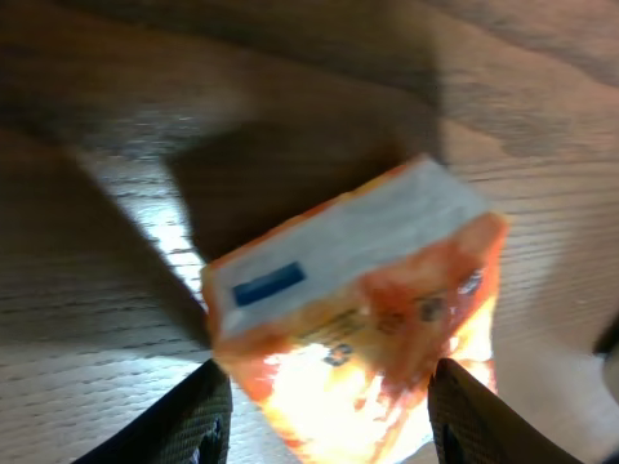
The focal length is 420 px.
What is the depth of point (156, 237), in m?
0.075
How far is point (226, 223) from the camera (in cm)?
7.9
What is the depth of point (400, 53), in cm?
7.5
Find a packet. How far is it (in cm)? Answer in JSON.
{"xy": [351, 298], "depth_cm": 7.3}
